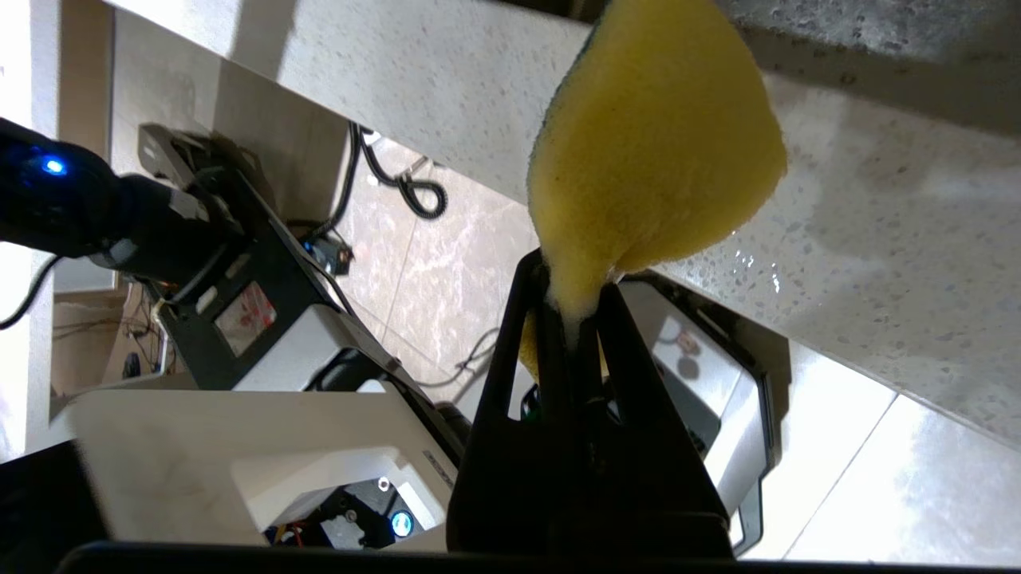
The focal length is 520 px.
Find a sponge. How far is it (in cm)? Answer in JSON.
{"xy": [657, 166], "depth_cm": 11.7}
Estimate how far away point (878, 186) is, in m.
0.207
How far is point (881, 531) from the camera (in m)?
0.955
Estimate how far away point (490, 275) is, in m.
1.416
